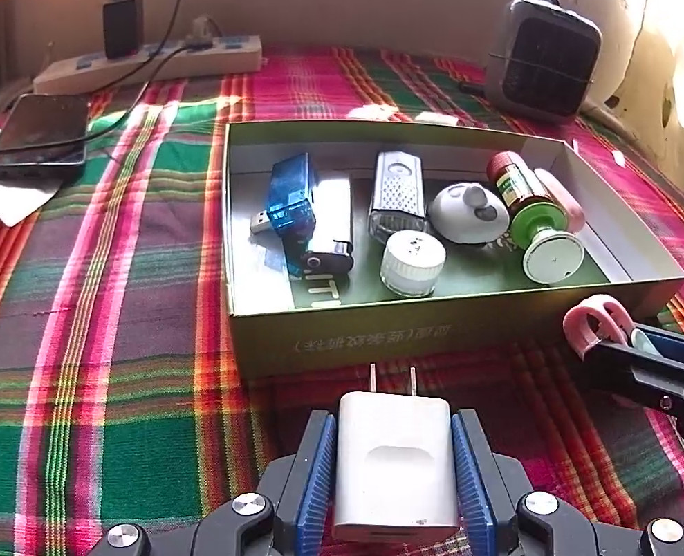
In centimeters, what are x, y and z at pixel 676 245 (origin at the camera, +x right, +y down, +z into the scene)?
(28.1, -3.4, 28.0)

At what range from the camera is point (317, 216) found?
213 millimetres

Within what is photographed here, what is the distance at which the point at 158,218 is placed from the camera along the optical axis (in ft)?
0.714

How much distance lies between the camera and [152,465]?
0.128 m

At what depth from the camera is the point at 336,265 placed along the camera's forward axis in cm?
19.6

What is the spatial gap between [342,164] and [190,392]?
0.169m

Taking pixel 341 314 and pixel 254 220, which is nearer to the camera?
pixel 341 314

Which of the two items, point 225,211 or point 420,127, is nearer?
point 225,211

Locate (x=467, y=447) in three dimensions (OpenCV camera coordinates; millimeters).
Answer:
(30, 42, 96)

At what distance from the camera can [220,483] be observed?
0.127 metres

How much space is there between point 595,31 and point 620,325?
1.256 ft

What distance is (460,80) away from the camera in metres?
0.479

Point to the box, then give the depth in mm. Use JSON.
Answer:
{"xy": [447, 329], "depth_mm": 160}

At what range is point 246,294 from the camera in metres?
0.184

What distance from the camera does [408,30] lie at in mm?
513

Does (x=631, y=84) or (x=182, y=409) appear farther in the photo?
(x=631, y=84)

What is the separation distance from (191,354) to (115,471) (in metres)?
0.056

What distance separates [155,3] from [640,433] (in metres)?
0.639
